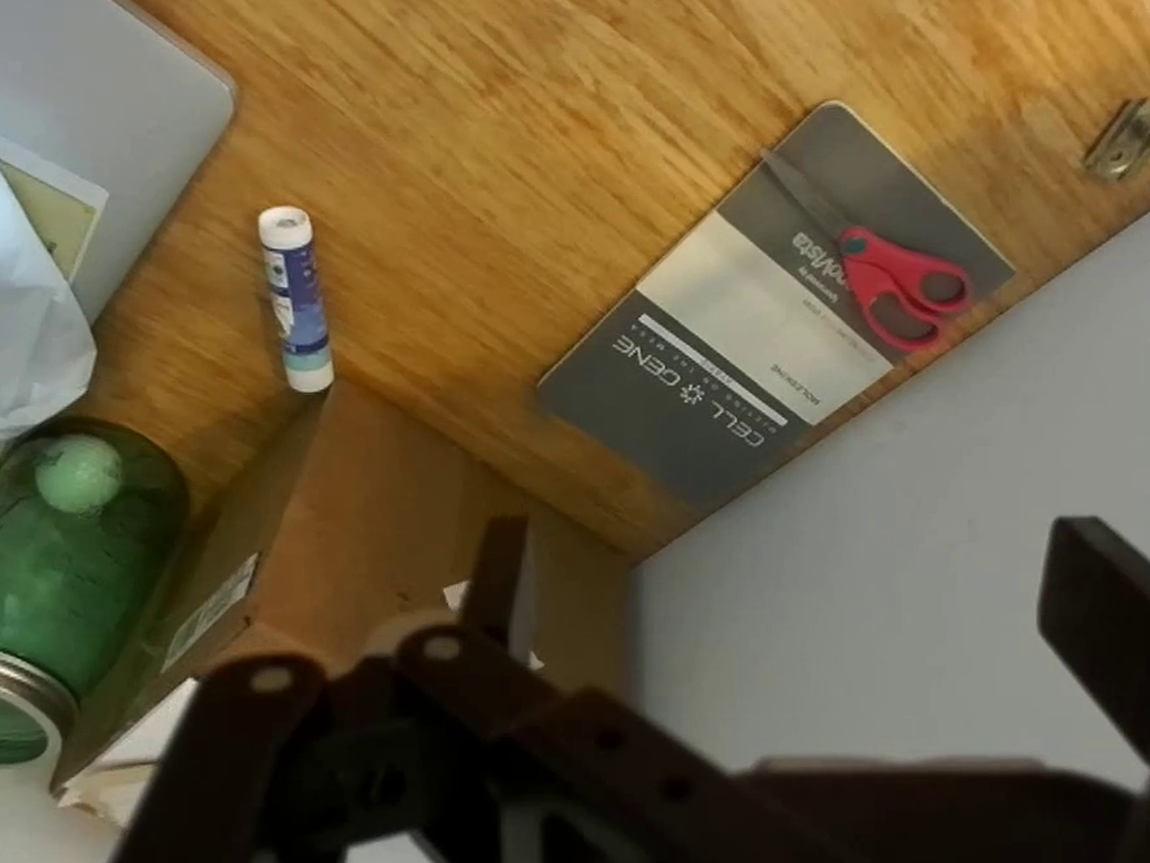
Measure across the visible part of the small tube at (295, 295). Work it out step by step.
Physical size ≈ 9.4 cm
Edges: (281, 207), (311, 393)
Apparent size = √((311 - 281)² + (393 - 207)²) = 188 px
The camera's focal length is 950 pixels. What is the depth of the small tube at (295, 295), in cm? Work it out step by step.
Depth = focal length × physical size / apparent size = 950 × 9.4 / 188 = 47.5 cm
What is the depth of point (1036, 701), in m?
0.36
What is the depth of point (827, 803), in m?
0.09
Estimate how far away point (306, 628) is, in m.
0.38
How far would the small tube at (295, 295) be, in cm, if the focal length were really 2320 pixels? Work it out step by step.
Depth = focal length × physical size / apparent size = 2320 × 9.4 / 188 = 116.0 cm
